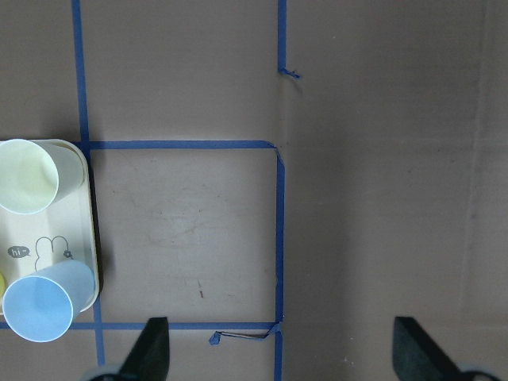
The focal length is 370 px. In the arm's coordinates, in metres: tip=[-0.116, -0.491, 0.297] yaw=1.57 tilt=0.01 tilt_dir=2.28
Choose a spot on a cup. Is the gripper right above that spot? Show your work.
Cup: at (41, 171)
Spot straight below the gripper: (266, 211)
Error right in the image ≈ -0.279 m
Error up in the image ≈ 0.057 m
Image right, in the arm's axes = (cos(yaw), sin(yaw)) = (cos(1.57), sin(1.57)) = (0.001, 1.000)
Image up, in the arm's axes = (-sin(yaw), cos(yaw)) = (-1.000, 0.001)
Move = error right × image right + error up × image up = -0.279 × (0.001, 1.000) + 0.057 × (-1.000, 0.001) = (-0.057, -0.279) m
Goal = tip + move = (-0.116, -0.491) + (-0.057, -0.279) = (-0.173, -0.770) m
Length of the move = √((-0.057)² + (-0.279)²) = 0.285 m
Lined up (within 0.02 m)? 0.285 ≥ 0.02, so no
